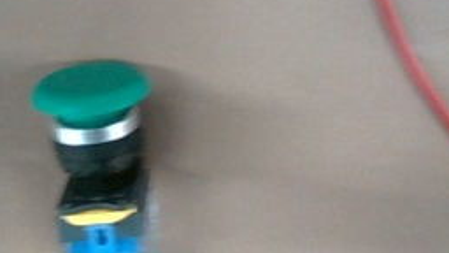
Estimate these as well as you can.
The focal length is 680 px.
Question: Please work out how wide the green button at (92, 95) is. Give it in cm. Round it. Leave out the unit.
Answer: 4

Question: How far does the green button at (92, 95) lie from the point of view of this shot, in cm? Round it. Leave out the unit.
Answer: 22

